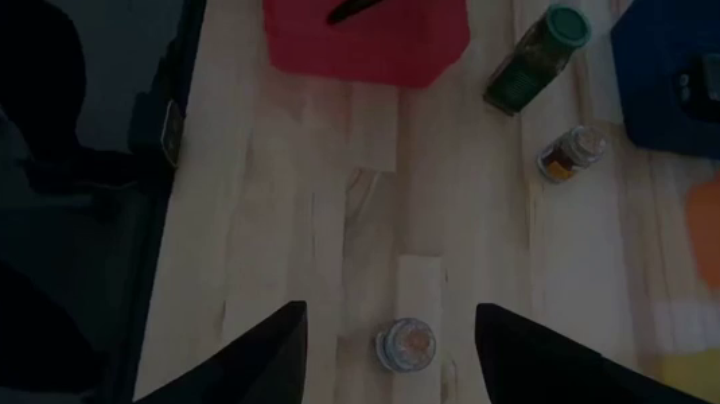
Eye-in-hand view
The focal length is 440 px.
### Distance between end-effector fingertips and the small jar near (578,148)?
14.6 inches

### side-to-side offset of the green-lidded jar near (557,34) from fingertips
6.3 inches to the right

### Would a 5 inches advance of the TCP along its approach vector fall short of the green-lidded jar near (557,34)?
yes

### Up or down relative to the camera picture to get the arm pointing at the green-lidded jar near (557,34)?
up

